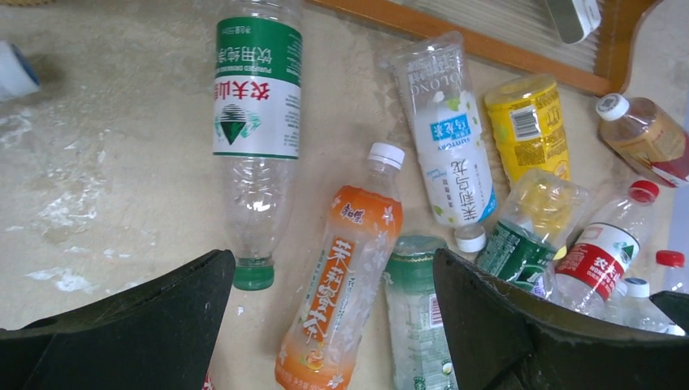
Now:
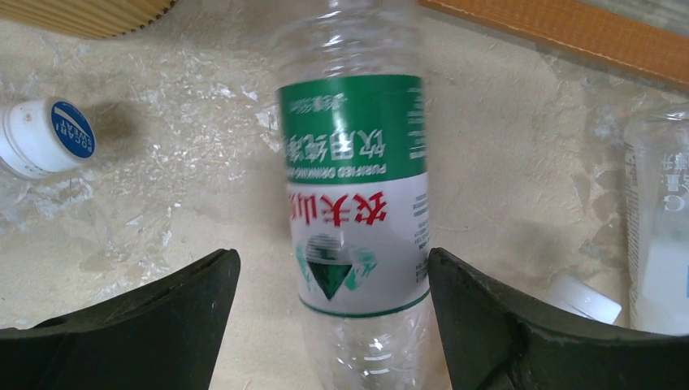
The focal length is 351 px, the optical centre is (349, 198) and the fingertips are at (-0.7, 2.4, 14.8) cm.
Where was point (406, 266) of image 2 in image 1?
[277, 127]
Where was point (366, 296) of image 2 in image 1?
[252, 142]
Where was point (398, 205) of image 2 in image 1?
[276, 93]
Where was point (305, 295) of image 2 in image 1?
[216, 147]
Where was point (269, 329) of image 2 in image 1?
[193, 218]
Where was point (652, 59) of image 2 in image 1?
[393, 19]
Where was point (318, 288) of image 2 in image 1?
[224, 139]
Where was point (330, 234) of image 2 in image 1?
[236, 104]
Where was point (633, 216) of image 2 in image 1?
[409, 113]
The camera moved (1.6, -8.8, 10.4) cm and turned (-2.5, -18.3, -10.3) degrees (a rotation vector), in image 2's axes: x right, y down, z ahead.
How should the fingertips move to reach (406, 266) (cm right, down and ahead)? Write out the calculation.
In image 1: (277, 127)
Lens distortion: small
Without the rotation = (277, 127) rotated by (2.5, 18.3, 10.3) degrees = (405, 110)
Disparity in y = 110 - 266 = -156 px
Pixels from centre = 110 - 198 = -88 px
Depth = (focal length × move down - pixels from centre × move ahead) / disparity = (351 × (-8.8) - (-88) × 10.4) / (-156) = (-3088.8 - (-915.2)) / (-156) = -2173.6 / (-156) = 13.9 cm
Right of the camera = (x - centre x) × depth / focal length = (406 - 349) × 13.9 / 351 = 2.3 cm
Down from the camera = (y - centre y) × depth / focal length = (266 - 198) × 13.9 / 351 = 2.7 cm
Offset = (right, down, depth) - fingertips = (2.3, 2.7, 13.9) - (-0.7, 2.4, 14.8) = (3.0, 0.3, -0.9) cm
Between the fingers? maybe
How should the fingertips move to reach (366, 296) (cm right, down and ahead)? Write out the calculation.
In image 1: (252, 142)
Lens distortion: small
Without the rotation = (252, 142) rotated by (2.5, 18.3, 10.3) degrees = (378, 122)
Disparity in y = 122 - 296 = -174 px
Pixels from centre = 122 - 198 = -76 px
Depth = (focal length × move down - pixels from centre × move ahead) / disparity = (351 × (-8.8) - (-76) × 10.4) / (-174) = (-3088.8 - (-790.4)) / (-174) = -2298.4 / (-174) = 13.2 cm
Right of the camera = (x - centre x) × depth / focal length = (366 - 349) × 13.2 / 351 = 0.6 cm
Down from the camera = (y - centre y) × depth / focal length = (296 - 198) × 13.2 / 351 = 3.7 cm
Offset = (right, down, depth) - fingertips = (0.6, 3.7, 13.2) - (-0.7, 2.4, 14.8) = (1.3, 1.3, -1.6) cm
Between the fingers? yes
